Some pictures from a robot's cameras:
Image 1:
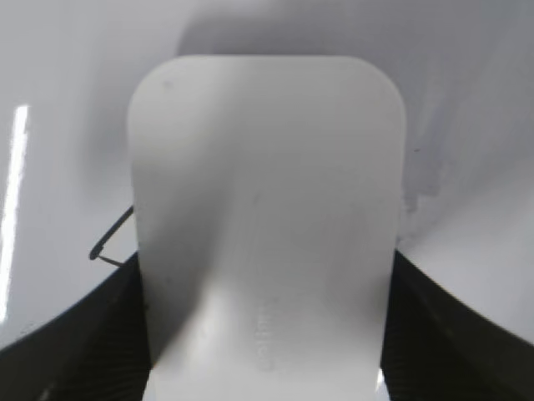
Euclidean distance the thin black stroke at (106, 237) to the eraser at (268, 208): 100 mm.
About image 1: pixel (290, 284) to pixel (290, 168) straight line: 29 mm.
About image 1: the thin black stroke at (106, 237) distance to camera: 169 mm.
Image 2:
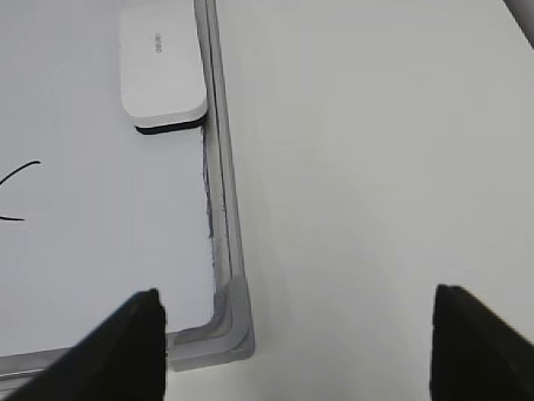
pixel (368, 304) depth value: 349 mm.
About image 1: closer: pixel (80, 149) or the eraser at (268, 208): The eraser at (268, 208).
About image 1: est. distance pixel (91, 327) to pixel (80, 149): 97 mm.
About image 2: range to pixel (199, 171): 411 mm.
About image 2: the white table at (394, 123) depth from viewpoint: 438 mm.
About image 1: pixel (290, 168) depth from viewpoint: 93 mm.
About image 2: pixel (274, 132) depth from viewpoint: 442 mm.
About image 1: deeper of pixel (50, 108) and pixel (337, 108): Pixel (50, 108).
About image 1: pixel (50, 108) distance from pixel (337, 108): 115 mm.
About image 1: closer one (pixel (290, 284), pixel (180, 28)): Pixel (290, 284).
